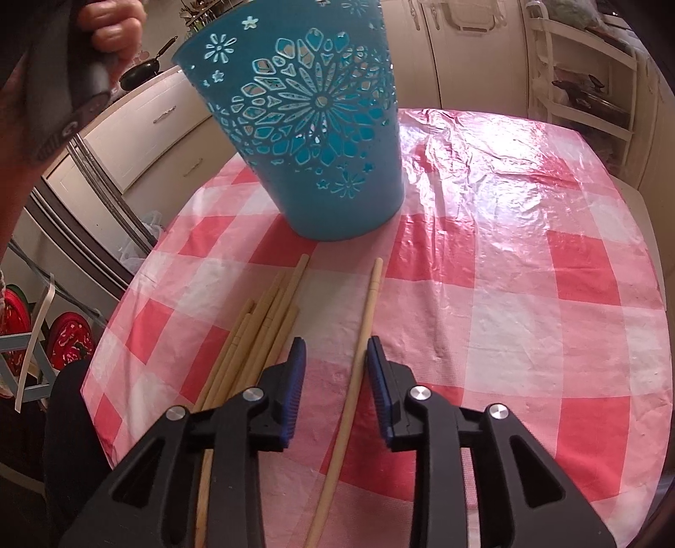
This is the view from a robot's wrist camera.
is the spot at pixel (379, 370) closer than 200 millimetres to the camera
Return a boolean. True
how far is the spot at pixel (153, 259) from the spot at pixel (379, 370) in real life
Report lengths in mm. About 290 millimetres, straight-line.
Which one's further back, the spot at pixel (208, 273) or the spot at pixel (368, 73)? Farther: the spot at pixel (208, 273)
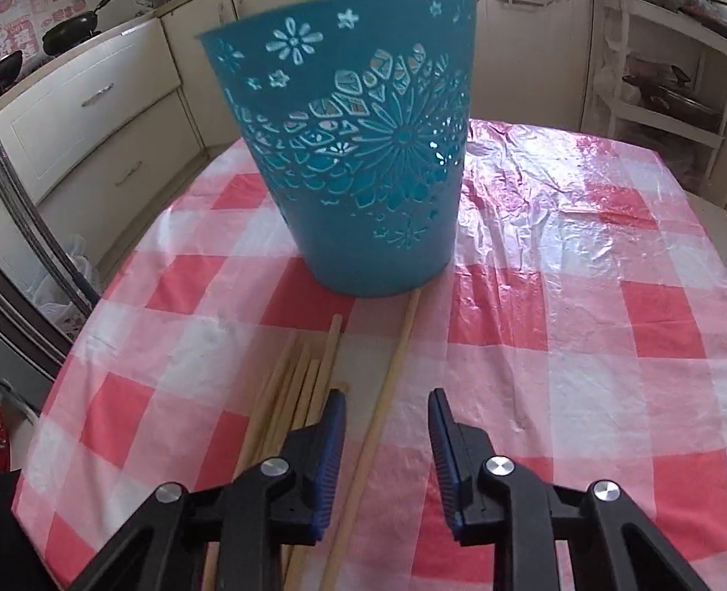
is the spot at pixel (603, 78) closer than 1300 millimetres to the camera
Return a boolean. True
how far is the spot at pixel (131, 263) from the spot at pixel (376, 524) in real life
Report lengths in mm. About 291 millimetres, straight-line.
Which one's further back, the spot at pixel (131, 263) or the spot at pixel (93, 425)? Farther: the spot at pixel (131, 263)
